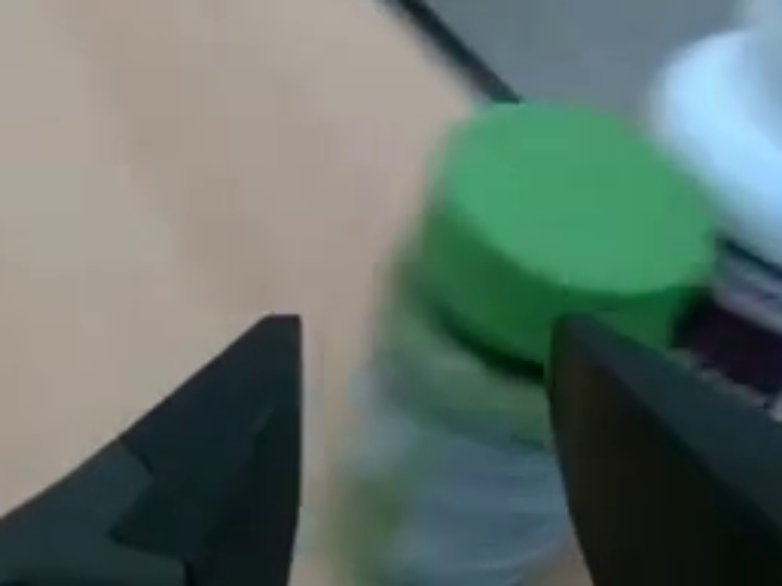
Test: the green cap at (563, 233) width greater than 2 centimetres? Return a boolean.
true
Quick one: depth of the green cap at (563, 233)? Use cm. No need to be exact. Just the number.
15
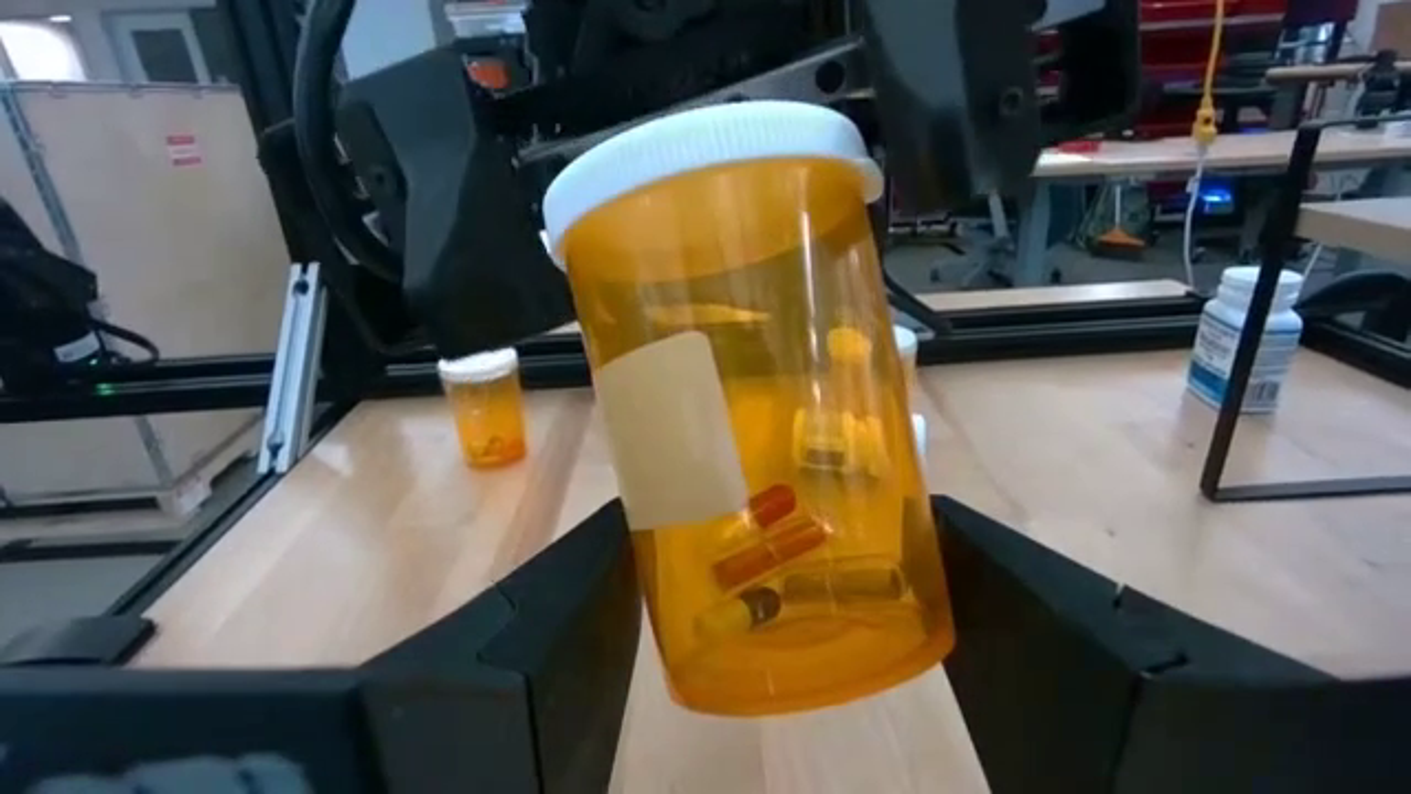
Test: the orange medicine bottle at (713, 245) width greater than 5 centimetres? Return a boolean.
false
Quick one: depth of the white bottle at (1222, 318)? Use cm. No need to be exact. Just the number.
44
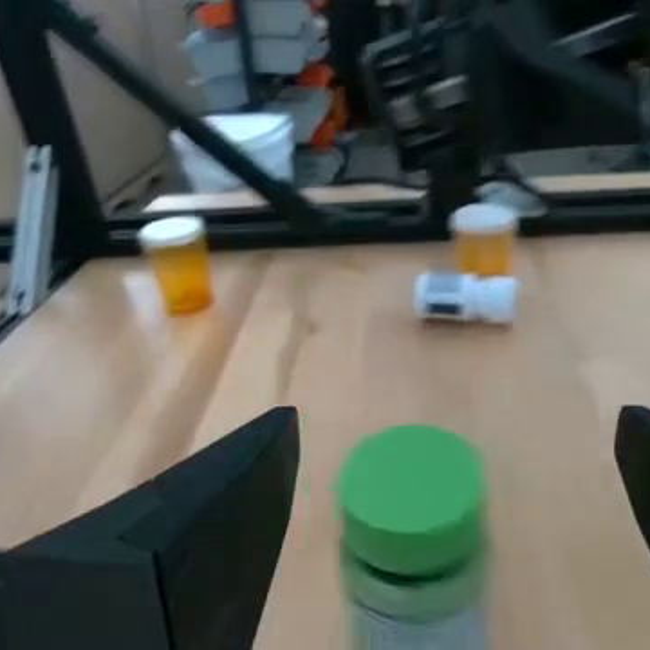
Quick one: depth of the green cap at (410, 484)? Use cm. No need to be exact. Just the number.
17
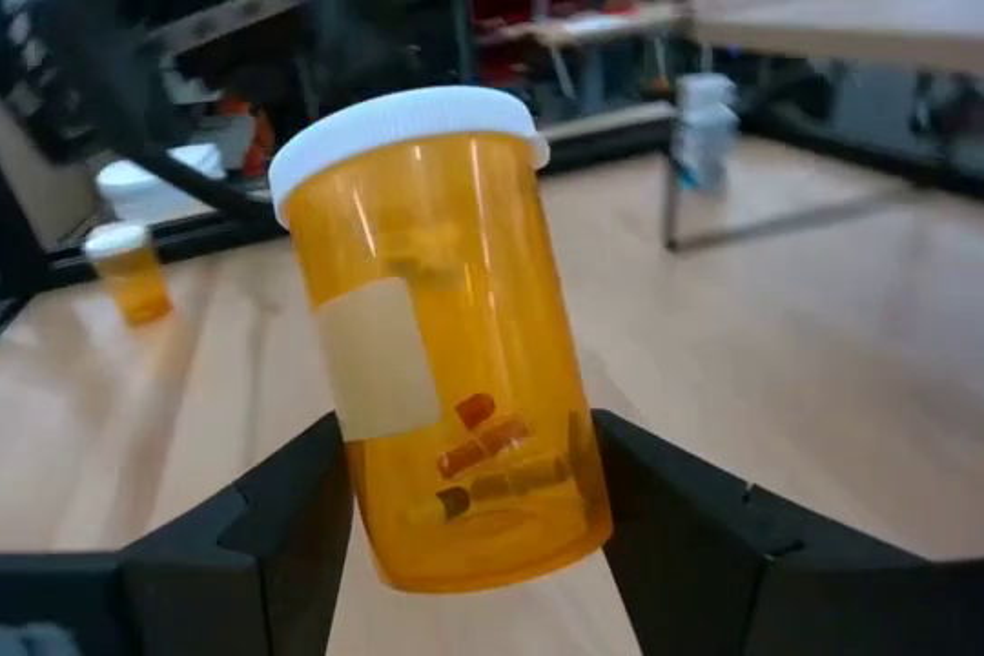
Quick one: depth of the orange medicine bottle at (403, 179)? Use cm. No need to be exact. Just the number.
8
